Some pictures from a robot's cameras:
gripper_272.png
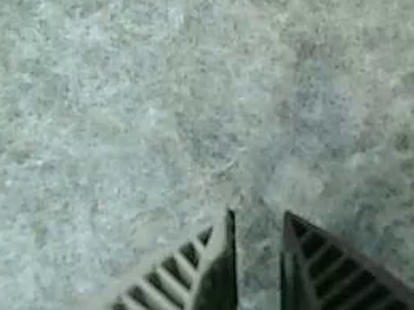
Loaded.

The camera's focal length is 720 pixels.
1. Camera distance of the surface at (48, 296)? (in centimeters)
15.3
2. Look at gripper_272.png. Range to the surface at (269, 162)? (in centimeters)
14.9
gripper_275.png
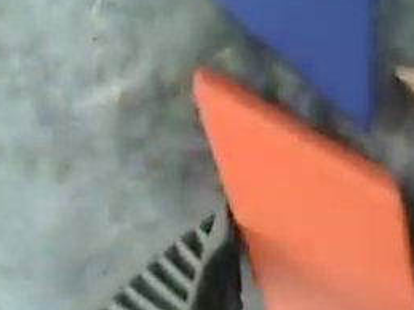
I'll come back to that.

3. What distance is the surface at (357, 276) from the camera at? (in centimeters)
10.4
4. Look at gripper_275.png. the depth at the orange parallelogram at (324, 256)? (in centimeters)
10.5
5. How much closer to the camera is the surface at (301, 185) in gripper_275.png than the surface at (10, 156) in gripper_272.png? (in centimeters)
6.1
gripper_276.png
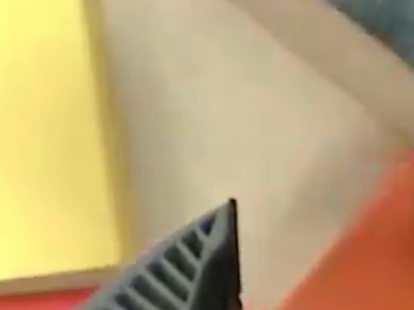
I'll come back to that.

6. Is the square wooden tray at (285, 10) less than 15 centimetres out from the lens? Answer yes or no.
yes
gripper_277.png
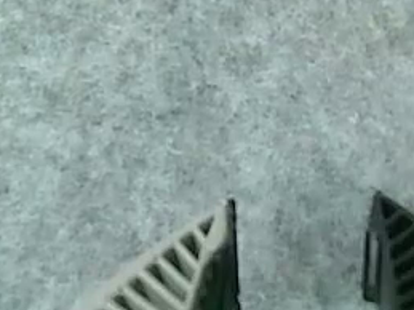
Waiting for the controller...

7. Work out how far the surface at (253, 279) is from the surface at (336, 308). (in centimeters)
1.8
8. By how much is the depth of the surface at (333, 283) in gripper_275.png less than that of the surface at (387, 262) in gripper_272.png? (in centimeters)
3.2
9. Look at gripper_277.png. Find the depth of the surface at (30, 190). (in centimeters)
16.3
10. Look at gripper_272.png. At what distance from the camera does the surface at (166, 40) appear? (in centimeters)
15.9
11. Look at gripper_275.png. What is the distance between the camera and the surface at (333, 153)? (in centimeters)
9.6
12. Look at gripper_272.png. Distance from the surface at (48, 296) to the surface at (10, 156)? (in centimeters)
3.1
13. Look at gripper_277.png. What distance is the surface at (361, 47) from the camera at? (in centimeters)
15.8
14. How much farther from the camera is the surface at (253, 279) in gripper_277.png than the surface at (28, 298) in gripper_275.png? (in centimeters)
2.6
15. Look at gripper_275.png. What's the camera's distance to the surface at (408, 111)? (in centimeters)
11.0
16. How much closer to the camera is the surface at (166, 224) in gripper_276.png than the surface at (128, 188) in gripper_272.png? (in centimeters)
2.1
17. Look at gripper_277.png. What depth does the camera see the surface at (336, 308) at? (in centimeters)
14.6
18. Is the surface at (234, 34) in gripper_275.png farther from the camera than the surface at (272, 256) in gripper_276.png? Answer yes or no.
no
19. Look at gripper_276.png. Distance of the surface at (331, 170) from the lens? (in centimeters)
12.6
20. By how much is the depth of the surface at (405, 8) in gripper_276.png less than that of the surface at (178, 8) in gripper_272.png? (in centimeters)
3.3
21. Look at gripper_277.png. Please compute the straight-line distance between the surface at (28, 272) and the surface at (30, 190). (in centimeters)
1.7
